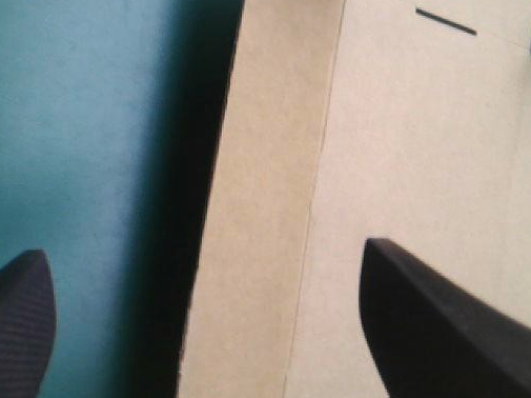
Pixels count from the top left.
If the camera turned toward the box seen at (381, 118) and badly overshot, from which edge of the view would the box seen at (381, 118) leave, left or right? Left.
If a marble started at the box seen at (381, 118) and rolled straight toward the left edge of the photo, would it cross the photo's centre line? Yes.
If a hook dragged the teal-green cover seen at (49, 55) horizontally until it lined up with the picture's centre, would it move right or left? Right.
